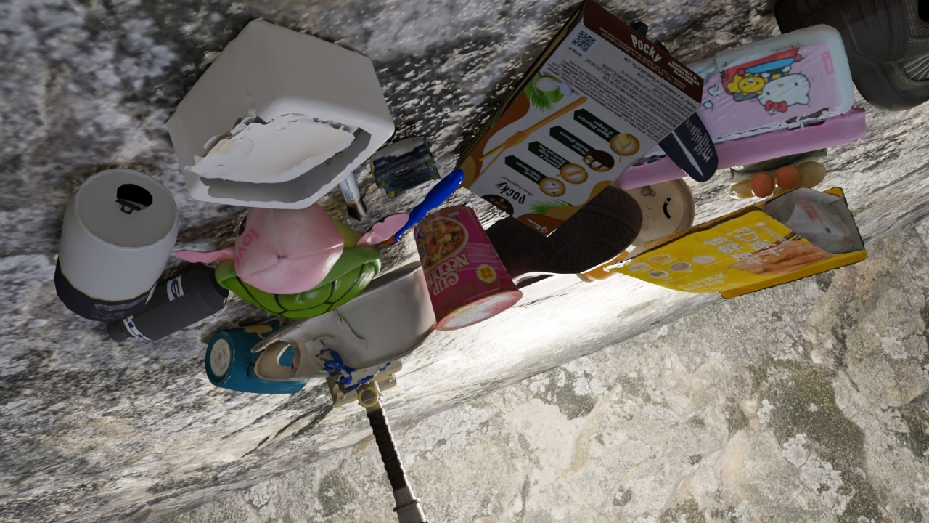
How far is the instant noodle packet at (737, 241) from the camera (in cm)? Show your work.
Endpoints: (608, 268), (847, 201)
Real size ≈ 24.4 cm
Apparent size = √((847 - 608)² + (268 - 201)²) = 248 px
Focal length ≈ 670 px
Depth = focal length × real size / apparent size = 670 × 24.4 / 248 = 65.9 cm
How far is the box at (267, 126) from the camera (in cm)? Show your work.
Endpoints: (167, 121), (393, 121)
Real size ≈ 13.4 cm
Apparent size = 393 - 167 = 226 px
Depth = focal length × real size / apparent size = 670 × 13.4 / 226 = 39.7 cm
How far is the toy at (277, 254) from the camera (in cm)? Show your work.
Endpoints: (176, 255), (380, 255)
Real size ≈ 17.2 cm
Apparent size = 380 - 176 = 204 px
Depth = focal length × real size / apparent size = 670 × 17.2 / 204 = 56.5 cm
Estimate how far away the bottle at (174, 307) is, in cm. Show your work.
Endpoints: (109, 336), (217, 283)
Real size ≈ 10.7 cm
Apparent size = √((217 - 109)² + (336 - 283)²) = 120 px
Depth = focal length × real size / apparent size = 670 × 10.7 / 120 = 59.7 cm
